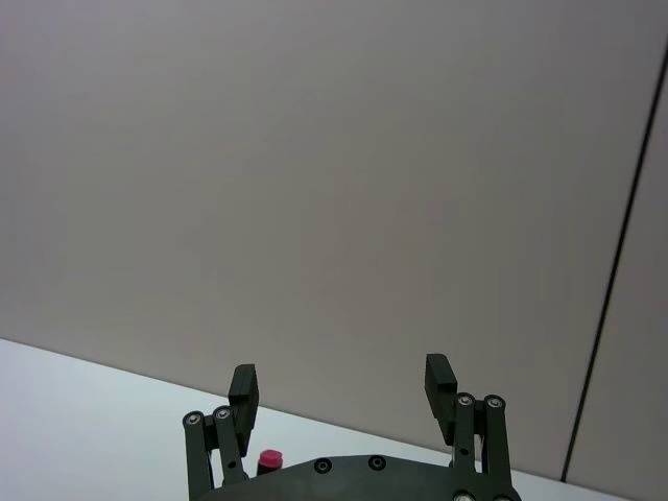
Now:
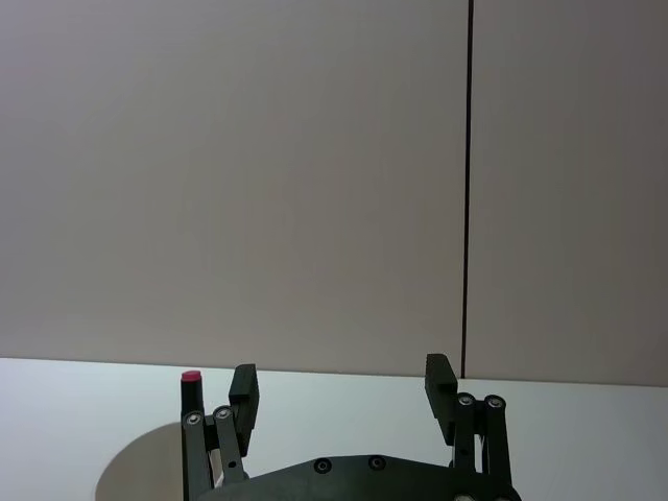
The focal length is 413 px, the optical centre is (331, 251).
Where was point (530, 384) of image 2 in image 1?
out of view
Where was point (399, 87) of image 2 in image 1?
[553, 130]
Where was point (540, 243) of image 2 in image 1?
out of view
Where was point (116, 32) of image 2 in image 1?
[230, 34]
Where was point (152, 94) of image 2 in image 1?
[257, 104]
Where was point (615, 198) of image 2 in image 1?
out of view
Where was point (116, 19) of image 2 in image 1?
[233, 19]
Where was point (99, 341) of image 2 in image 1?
[152, 355]
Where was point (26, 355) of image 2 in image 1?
[78, 354]
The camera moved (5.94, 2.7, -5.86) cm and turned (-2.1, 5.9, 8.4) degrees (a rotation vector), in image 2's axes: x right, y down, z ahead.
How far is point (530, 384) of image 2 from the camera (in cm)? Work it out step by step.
Match in image 1: out of view, so can't triangulate
Depth by eye ~ 47.9 cm
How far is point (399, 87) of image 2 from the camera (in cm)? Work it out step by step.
Match in image 1: (553, 130)
Lens distortion: small
Corrected for the turn = (553, 130) rotated by (2.1, -5.9, -8.4) degrees = (483, 92)
Disparity in x = 483 - 399 = 84 px
Pixels from centre = 483 - 331 = 152 px
Depth = (focal length * move right - pixels from centre * move ahead) / disparity = (413 * 5.94 - 152 * (-5.86)) / 84 = (2453.22 - (-890.72)) / 84 = 3343.94 / 84 = 39.8 cm
